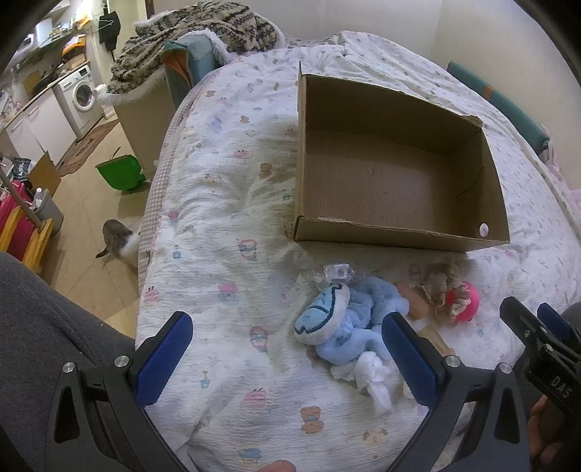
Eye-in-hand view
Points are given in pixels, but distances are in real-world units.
Let me check the distance from point (114, 322) to point (165, 111). Reply in plain English.

A string stretched from point (114, 322) to point (165, 111) would measure 69 centimetres.

From where the camera stands, is point (114, 322) or point (333, 392) closer? Reply in plain English.

Of point (114, 322) and point (333, 392), the shallower in depth is point (333, 392).

Give the 3D distance separating point (332, 310) and point (219, 93). Reply in plain English.

Measured in 3D, the distance from point (332, 310) to point (219, 93) is 45 centimetres.

What is the distance between point (365, 324) and point (164, 342), measured point to point? Reply in plain English.

In the real scene, point (365, 324) and point (164, 342) are separated by 18 centimetres, point to point.

